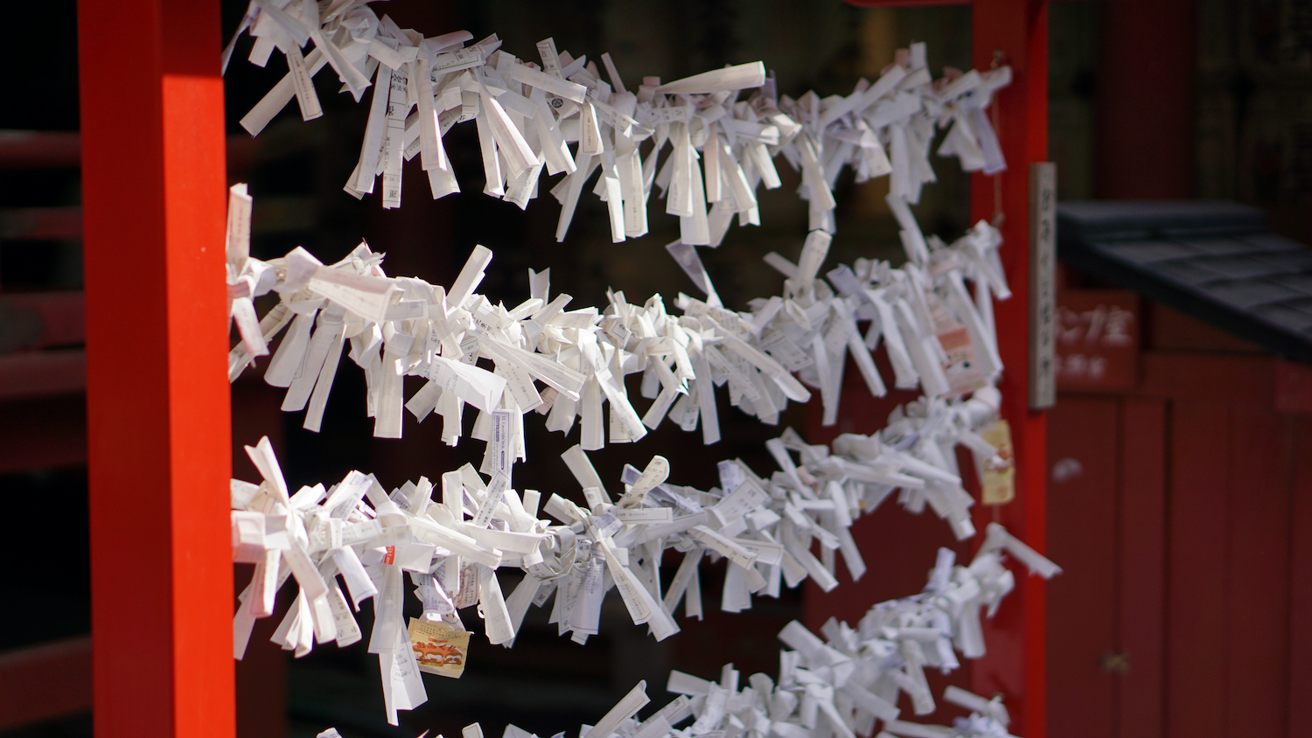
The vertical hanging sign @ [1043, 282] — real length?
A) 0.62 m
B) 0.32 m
B) 0.32 m

